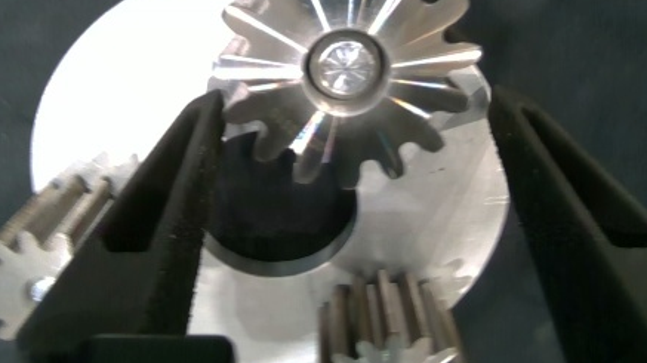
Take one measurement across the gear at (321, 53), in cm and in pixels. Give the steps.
Physical size ≈ 4.7 cm
Endpoints: (240, 40), (448, 74)
Size in pixels = √((448 - 240)² + (74 - 40)²) = 211 px
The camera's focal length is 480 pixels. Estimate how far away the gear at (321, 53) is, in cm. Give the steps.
Depth = focal length × physical size / size in pixels = 480 × 4.7 / 211 = 10.7 cm
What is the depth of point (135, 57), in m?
0.120
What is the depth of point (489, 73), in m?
0.130
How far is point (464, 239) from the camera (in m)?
0.144
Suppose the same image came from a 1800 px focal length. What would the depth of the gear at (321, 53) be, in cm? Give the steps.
Depth = focal length × physical size / size in pixels = 1800 × 4.7 / 211 = 40.1 cm
